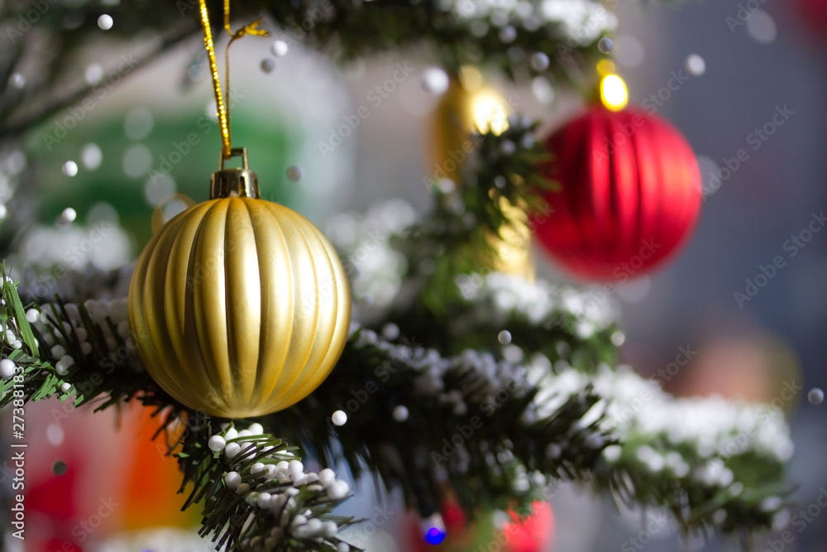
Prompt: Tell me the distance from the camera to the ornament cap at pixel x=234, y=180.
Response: 24.1 centimetres

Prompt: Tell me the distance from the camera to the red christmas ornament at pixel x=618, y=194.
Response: 32.8 centimetres

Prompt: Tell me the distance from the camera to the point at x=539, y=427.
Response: 27.0 centimetres

